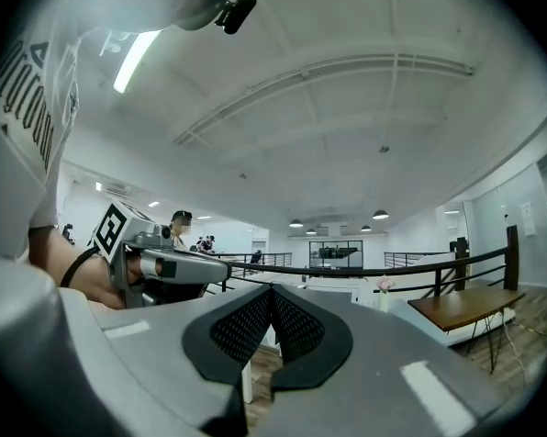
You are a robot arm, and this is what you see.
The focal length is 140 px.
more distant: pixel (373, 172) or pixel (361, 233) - pixel (361, 233)
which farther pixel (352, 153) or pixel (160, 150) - pixel (352, 153)
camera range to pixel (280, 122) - 2.47m
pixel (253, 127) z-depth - 2.60m
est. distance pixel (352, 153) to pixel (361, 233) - 5.30m
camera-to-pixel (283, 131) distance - 2.72m
